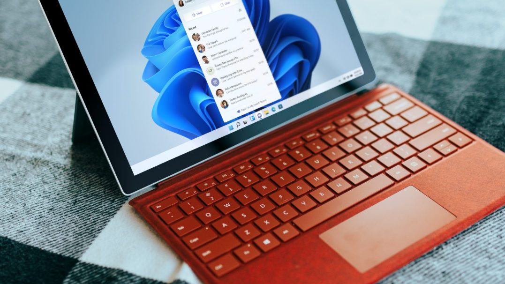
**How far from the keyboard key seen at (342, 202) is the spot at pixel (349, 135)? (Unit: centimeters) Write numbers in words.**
Nine centimetres.

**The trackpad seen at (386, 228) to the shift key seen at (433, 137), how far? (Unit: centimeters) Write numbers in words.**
Thirteen centimetres.

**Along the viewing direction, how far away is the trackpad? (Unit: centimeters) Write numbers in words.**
Fifty-eight centimetres.

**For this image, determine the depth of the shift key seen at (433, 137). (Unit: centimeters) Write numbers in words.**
Sixty-seven centimetres.

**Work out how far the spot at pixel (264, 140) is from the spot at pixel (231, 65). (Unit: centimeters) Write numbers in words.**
Seven centimetres.

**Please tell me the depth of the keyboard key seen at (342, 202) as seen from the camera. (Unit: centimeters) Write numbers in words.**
Sixty-one centimetres.

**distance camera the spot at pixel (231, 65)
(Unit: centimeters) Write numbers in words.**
Sixty-five centimetres.

